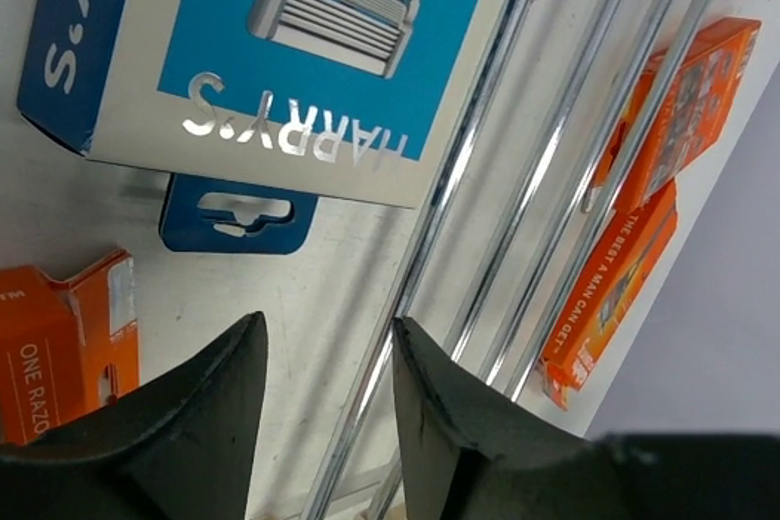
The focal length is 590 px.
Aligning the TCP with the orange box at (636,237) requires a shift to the right.
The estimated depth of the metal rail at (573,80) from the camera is two hundred fifty-three millimetres.
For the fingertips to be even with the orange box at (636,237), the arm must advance two hundred seventeen millimetres.
